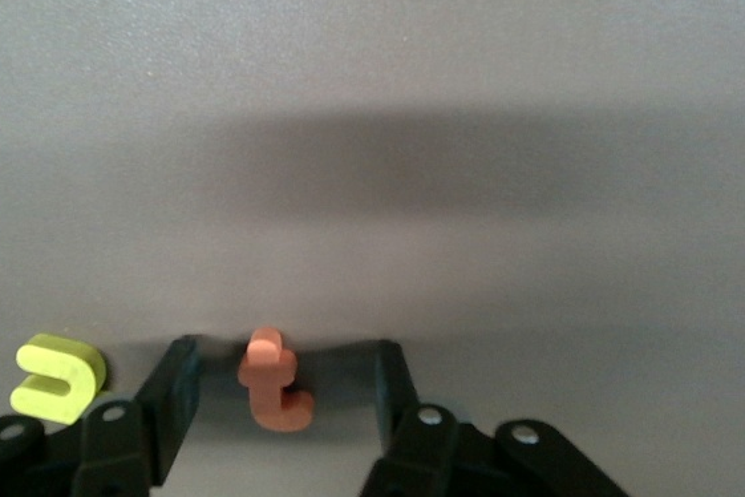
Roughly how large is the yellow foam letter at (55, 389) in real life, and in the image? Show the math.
Actual span ≈ 2.5 cm
Opposite edges: (48, 420), (68, 338)
Span in the image = √((68 − 48)² + (420 − 338)²) = 84 px
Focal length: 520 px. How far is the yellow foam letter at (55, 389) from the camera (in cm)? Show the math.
Depth = focal length × actual span / span in the image = 520 × 2.5 / 84 = 15.5 cm
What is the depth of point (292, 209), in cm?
14.7
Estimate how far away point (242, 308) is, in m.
0.153
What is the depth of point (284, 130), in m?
0.143
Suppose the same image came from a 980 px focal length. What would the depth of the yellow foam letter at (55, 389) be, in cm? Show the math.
Depth = focal length × actual span / span in the image = 980 × 2.5 / 84 = 29.2 cm
